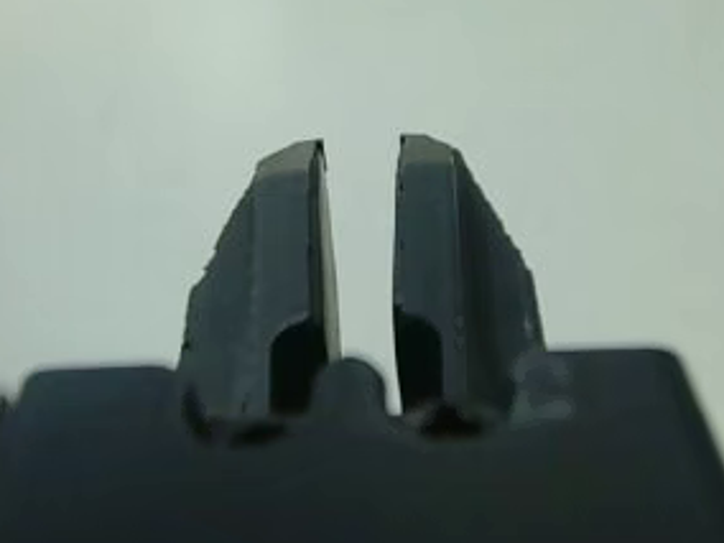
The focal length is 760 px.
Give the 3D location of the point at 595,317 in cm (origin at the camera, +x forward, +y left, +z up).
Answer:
(21.6, -6.6, -1.3)

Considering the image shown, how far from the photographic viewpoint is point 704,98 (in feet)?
0.963

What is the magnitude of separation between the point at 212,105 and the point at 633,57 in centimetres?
19.8

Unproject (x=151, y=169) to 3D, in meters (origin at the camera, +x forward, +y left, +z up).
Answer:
(0.324, 0.091, 0.044)

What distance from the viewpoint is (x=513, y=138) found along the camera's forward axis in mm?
294

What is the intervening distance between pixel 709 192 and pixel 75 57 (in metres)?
0.364

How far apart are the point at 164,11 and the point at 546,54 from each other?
26.9cm

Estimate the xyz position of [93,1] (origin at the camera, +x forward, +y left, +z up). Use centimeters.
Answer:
(52.8, 19.3, 19.4)

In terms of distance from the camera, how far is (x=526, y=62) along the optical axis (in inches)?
13.47

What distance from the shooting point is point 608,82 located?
0.316m

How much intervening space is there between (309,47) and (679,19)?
0.614ft

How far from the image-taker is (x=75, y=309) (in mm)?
258

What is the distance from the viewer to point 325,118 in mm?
332

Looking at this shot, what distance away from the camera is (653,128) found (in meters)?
0.283

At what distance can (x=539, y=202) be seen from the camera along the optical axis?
10.21 inches

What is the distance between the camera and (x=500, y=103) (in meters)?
0.317
